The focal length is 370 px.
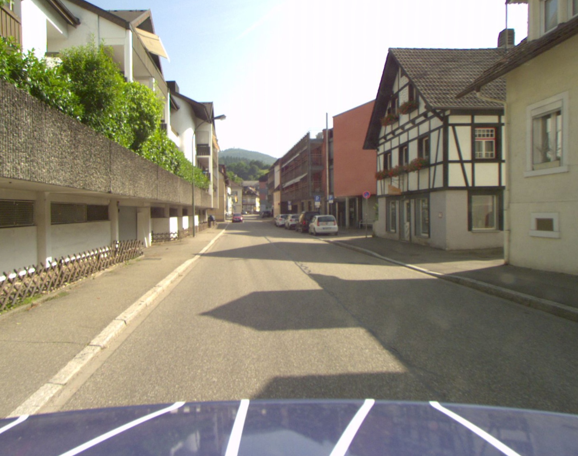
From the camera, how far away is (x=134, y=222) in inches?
684

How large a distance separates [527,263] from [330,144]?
104 feet

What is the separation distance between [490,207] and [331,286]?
10278mm

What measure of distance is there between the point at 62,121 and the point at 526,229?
11075mm

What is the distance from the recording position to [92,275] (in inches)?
320

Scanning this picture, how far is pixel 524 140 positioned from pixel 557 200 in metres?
1.91

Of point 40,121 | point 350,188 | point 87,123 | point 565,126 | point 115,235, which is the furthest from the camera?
point 350,188

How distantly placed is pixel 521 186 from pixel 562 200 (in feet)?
4.54

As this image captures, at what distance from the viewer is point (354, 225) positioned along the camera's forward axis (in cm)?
3985

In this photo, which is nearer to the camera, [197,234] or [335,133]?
[197,234]

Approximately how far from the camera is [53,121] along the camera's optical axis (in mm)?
5790

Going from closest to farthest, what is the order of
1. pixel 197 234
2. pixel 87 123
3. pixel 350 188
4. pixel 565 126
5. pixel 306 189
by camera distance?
1. pixel 87 123
2. pixel 565 126
3. pixel 197 234
4. pixel 350 188
5. pixel 306 189

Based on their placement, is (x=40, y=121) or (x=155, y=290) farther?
(x=155, y=290)

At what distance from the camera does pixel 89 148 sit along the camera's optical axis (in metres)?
7.24

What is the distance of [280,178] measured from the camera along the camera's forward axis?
61268mm

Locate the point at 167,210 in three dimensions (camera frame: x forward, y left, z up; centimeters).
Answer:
(2292, 793, 110)

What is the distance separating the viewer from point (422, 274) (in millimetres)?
11066

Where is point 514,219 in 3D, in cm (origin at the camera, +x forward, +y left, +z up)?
(1069, -592, 24)

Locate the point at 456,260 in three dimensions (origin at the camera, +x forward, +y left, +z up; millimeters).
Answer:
(13651, -5689, -1106)

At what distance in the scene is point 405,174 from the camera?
1789 centimetres

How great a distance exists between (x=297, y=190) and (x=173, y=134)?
2942 centimetres

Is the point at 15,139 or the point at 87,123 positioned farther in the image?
the point at 87,123

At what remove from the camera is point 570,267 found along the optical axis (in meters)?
9.01
